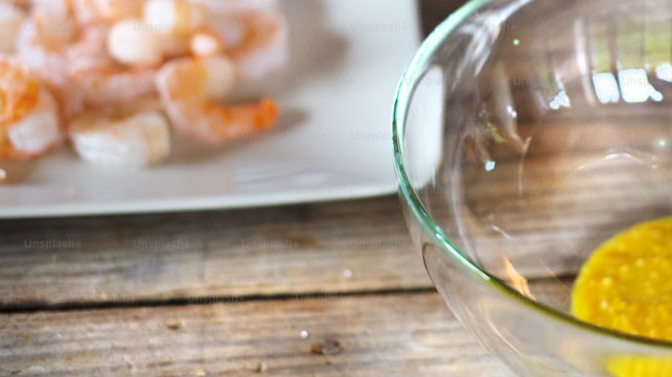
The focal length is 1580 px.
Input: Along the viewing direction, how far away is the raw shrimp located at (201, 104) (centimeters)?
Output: I'd estimate 68 centimeters.
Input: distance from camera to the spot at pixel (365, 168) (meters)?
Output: Approximately 0.65 meters.
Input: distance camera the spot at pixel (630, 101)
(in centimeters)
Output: 67 centimeters, roughly.
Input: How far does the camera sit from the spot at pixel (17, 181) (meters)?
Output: 0.63 meters.
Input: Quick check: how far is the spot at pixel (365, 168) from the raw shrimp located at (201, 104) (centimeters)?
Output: ~8 centimeters
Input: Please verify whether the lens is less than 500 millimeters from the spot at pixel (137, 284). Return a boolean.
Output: false
